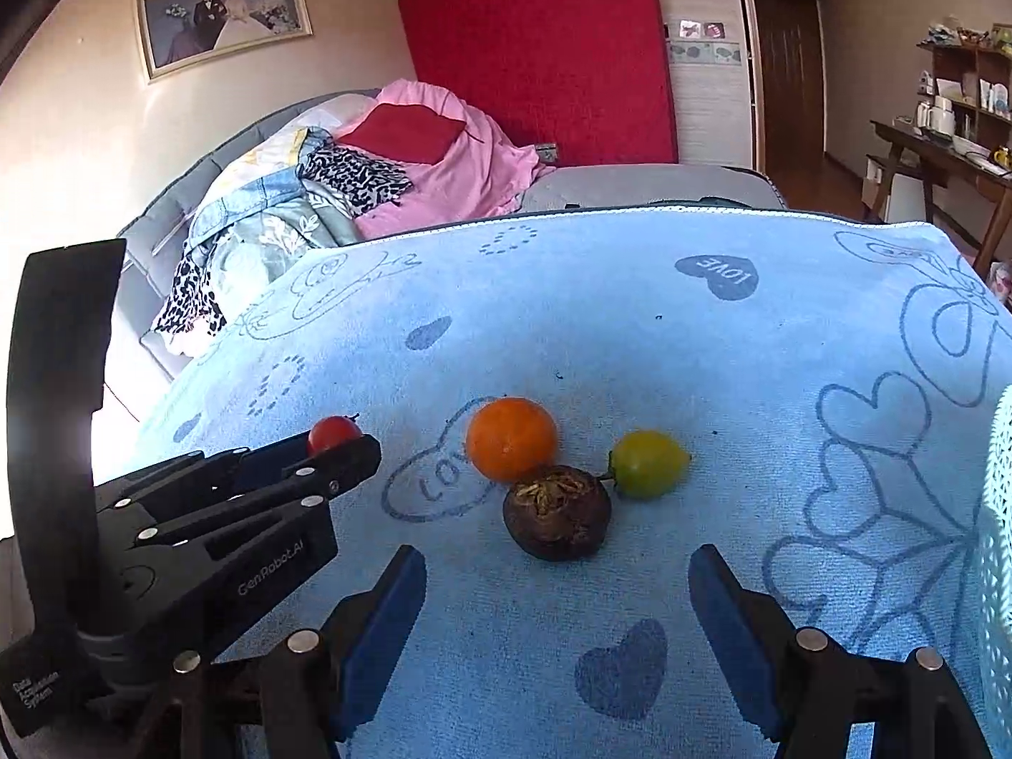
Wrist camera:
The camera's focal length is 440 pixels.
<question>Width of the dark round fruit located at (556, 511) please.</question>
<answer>Approximately 4.0 cm</answer>
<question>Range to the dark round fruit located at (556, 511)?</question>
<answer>Approximately 15.9 cm</answer>
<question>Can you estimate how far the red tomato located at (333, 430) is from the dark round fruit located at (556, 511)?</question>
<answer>Approximately 10.1 cm</answer>
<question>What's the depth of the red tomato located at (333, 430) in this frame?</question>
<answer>Approximately 17.4 cm</answer>
